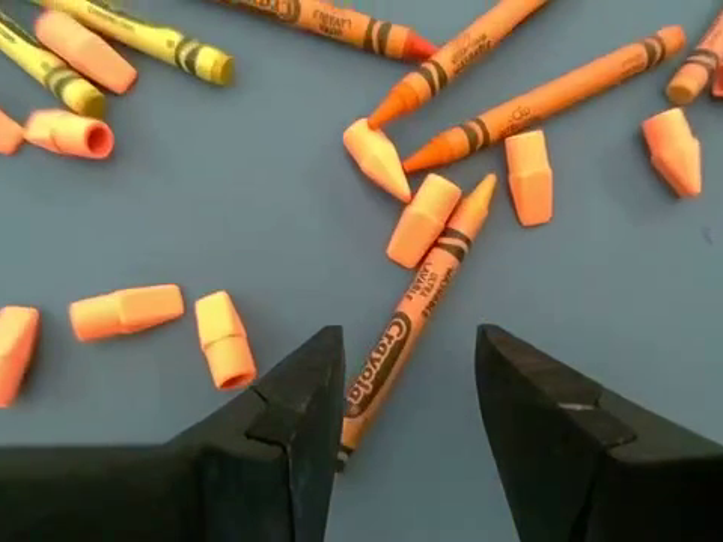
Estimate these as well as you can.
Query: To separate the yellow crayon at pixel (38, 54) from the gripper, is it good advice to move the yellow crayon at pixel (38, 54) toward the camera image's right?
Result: no
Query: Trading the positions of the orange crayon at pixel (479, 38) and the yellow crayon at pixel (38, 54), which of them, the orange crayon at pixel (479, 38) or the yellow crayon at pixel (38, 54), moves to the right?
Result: the yellow crayon
